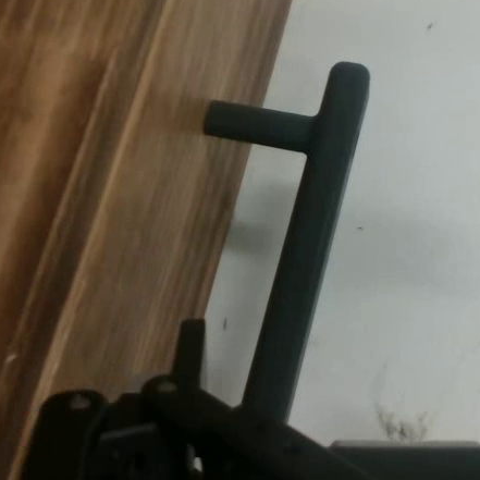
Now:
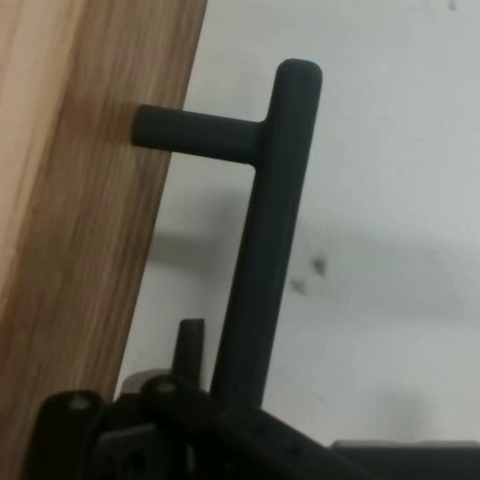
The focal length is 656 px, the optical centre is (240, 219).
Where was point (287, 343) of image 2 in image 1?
out of view
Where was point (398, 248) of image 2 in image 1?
out of view
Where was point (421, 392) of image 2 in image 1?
out of view
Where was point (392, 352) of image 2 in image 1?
out of view
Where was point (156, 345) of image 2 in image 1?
[392, 353]
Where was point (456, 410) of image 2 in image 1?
out of view
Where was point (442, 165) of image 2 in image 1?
out of view
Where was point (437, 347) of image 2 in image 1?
out of view
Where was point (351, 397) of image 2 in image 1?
out of view
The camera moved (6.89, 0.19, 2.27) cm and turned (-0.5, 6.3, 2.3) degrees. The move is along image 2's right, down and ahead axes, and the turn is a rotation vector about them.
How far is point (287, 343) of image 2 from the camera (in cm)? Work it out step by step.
Same point in image 1: out of view, so can't triangulate
Depth by eye ≈ 25.8 cm
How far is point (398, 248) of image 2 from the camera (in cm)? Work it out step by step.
Same point in image 1: out of view, so can't triangulate
Depth by eye ≈ 26.3 cm
